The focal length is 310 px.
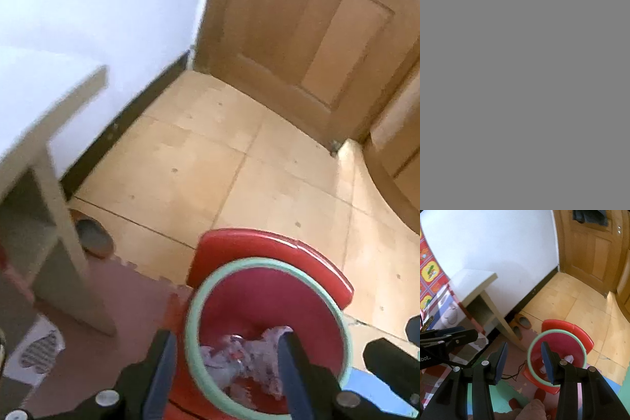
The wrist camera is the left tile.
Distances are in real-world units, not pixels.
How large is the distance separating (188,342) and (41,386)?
598 millimetres

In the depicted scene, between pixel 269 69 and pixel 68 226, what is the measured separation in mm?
1239

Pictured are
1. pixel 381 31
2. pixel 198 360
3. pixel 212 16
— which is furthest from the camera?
pixel 212 16

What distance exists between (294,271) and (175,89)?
1.185 meters

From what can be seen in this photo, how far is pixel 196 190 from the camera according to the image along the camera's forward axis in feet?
3.550

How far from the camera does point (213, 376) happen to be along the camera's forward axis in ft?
1.659

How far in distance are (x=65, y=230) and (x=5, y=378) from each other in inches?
6.92

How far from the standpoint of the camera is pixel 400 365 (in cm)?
8.7

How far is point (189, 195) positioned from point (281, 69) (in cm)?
71.4

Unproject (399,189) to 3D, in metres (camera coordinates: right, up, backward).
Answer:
(0.817, 0.116, -1.187)

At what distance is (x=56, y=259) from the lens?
387 millimetres

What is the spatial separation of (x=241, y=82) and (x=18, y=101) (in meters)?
1.395

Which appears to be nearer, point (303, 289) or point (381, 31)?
point (303, 289)

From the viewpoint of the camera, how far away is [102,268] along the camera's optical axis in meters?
0.866

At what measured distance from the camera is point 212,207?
105.4cm

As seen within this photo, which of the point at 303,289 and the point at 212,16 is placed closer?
the point at 303,289

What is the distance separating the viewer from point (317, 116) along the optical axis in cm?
130.3

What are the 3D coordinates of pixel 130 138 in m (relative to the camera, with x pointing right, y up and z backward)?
(-0.306, 0.283, -1.165)

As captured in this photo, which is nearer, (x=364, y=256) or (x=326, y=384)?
(x=326, y=384)

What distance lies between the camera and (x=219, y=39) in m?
1.332

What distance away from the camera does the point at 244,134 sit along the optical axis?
1291 mm

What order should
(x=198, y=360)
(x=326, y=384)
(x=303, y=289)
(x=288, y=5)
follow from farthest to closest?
(x=288, y=5) > (x=303, y=289) > (x=198, y=360) > (x=326, y=384)

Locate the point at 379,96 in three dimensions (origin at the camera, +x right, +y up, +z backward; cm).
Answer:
(67.3, 48.6, -108.2)
